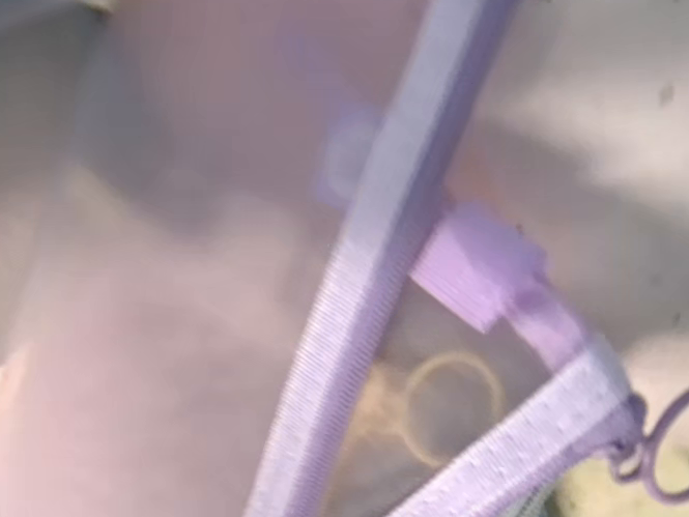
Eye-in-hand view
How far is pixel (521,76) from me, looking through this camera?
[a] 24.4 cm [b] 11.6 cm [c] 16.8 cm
[c] 16.8 cm
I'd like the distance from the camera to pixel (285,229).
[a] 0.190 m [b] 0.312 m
[a] 0.190 m
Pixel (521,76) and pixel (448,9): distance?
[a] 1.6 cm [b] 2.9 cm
[b] 2.9 cm
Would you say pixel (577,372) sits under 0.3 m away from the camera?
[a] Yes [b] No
[a] Yes
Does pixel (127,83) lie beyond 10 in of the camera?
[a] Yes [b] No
[b] No
